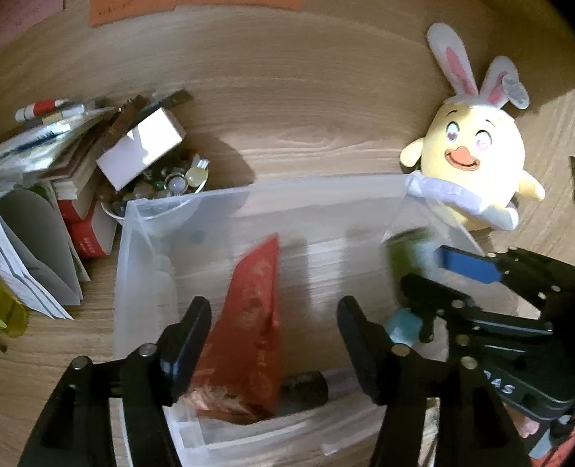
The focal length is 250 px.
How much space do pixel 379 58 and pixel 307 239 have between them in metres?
0.235

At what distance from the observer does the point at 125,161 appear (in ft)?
0.535

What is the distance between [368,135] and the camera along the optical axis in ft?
1.012

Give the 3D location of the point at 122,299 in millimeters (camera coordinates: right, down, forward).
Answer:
(-81, 32, 99)

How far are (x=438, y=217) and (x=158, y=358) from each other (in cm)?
23.9

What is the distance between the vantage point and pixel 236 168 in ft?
0.946

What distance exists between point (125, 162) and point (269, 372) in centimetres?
18.6

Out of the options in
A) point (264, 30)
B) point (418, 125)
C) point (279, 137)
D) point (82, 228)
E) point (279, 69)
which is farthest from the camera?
point (418, 125)

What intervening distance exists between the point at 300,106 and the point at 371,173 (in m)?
0.159

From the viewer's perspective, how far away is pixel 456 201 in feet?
0.761

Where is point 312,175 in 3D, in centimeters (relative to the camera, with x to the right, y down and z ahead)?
(3.4, -7.8, 33.1)

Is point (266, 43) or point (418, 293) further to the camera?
point (266, 43)

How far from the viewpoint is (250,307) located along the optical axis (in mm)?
155

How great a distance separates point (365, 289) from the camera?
0.216 m

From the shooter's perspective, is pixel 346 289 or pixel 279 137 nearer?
pixel 346 289

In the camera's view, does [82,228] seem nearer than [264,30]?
Yes

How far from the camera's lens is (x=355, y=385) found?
0.506 feet

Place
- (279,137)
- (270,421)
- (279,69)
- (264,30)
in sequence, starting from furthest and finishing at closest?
(279,137)
(279,69)
(264,30)
(270,421)

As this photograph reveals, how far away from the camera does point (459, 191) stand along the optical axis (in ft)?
0.748

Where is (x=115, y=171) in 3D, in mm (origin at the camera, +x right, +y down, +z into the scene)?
(-140, -52, 164)

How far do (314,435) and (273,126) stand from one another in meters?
0.296

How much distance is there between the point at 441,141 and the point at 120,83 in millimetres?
374

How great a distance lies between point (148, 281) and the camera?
149 millimetres
